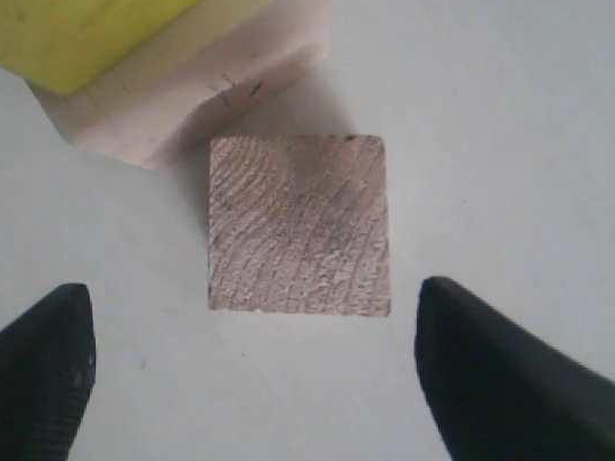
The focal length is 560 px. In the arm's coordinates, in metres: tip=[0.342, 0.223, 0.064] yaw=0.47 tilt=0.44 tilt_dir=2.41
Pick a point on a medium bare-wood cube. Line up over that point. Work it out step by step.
Medium bare-wood cube: pixel (300, 245)
Spot straight below the gripper: (271, 297)
Error right in the picture ~ 0.008 m
Error up in the picture ~ 0.014 m
Picture right, in the arm's axes = (cos(yaw), sin(yaw)) = (cos(0.47), sin(0.47)) = (0.892, 0.453)
Picture up, in the arm's axes = (-sin(yaw), cos(yaw)) = (-0.453, 0.892)
Move = error right * picture right + error up * picture up = 0.008 * (0.892, 0.453) + 0.014 * (-0.453, 0.892) = (0.001, 0.016) m
Goal = tip + move = (0.342, 0.223) + (0.001, 0.016) = (0.343, 0.239) m
Length of the move = sqrt(0.001**2 + 0.016**2) = 0.016 m
Lined up already (within 0.02 m)? 0.016 < 0.02, so yes
